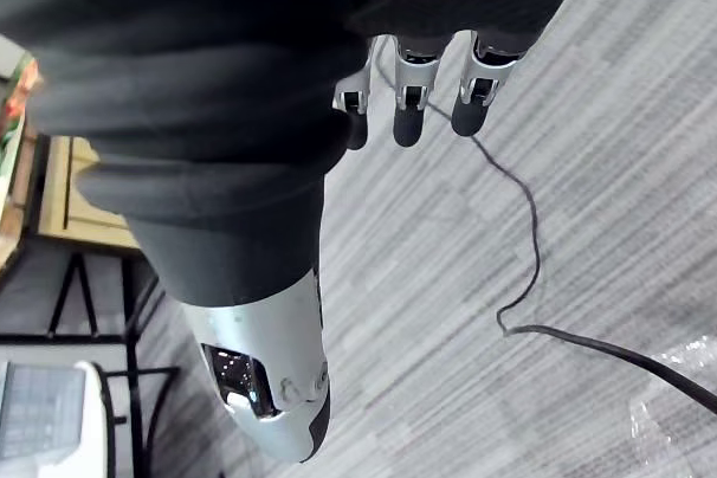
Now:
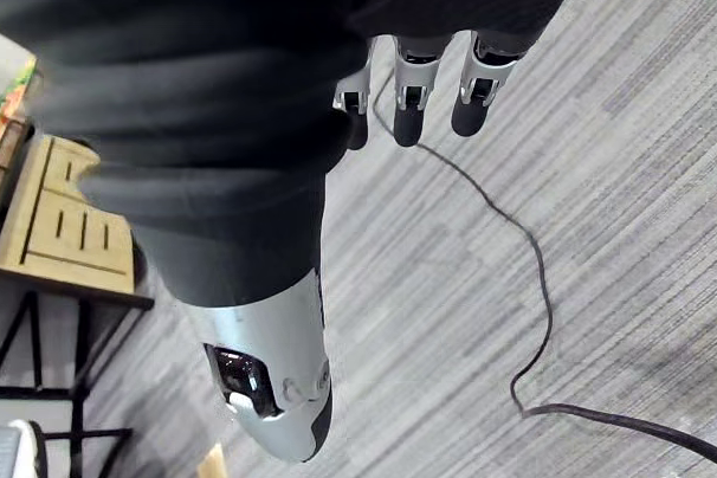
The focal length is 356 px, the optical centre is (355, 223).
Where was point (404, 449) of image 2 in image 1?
[410, 381]
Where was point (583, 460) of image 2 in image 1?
[563, 390]
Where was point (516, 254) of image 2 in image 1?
[512, 209]
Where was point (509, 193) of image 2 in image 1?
[508, 148]
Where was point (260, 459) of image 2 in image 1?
hidden
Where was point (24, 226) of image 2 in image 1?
[61, 194]
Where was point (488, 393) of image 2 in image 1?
[483, 333]
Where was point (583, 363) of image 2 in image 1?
[568, 308]
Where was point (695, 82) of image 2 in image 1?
[698, 27]
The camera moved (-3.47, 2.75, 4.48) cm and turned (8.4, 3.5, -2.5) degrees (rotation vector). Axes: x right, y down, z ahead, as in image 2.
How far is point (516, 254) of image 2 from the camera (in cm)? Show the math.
In image 1: (512, 209)
Lens distortion: small
Without the rotation = (512, 209) rotated by (-8.4, -3.5, 2.5) degrees = (487, 267)
Parallax in x = 487 - 516 = -29 px
Pixels from centre = 487 - 355 = 132 px
Depth = (focal length × move right - pixels from centre × move ahead) / parallax = (356 × (-3.47) - 132 × 4.48) / (-29) = (-1235.32 - 591.36) / (-29) = -1826.68 / (-29) = 63.0 cm
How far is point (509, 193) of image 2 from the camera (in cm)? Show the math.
In image 1: (508, 148)
Lens distortion: small
Without the rotation = (508, 148) rotated by (-8.4, -3.5, 2.5) degrees = (482, 208)
Parallax in x = 482 - 509 = -27 px
Pixels from centre = 482 - 355 = 127 px
Depth = (focal length × move right - pixels from centre × move ahead) / parallax = (356 × (-3.47) - 127 × 4.48) / (-27) = (-1235.32 - 568.96) / (-27) = -1804.28 / (-27) = 66.8 cm
